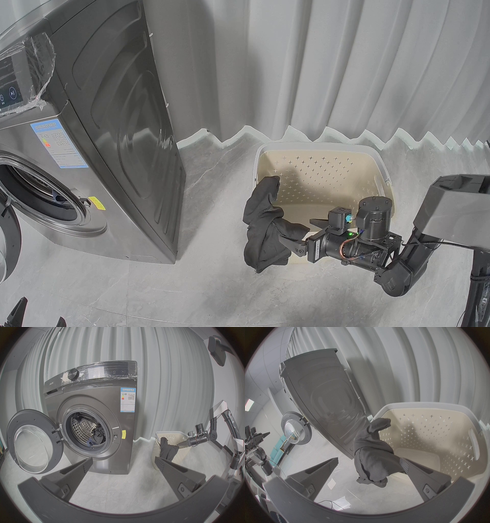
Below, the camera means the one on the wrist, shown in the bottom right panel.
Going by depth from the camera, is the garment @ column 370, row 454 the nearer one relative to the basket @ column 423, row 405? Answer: Yes.
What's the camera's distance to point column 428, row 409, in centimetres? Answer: 20.6
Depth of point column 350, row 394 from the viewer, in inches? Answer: 18.3
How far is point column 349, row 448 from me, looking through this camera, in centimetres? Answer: 49.0
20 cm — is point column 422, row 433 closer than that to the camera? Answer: No.
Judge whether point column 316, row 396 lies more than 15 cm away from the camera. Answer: Yes.
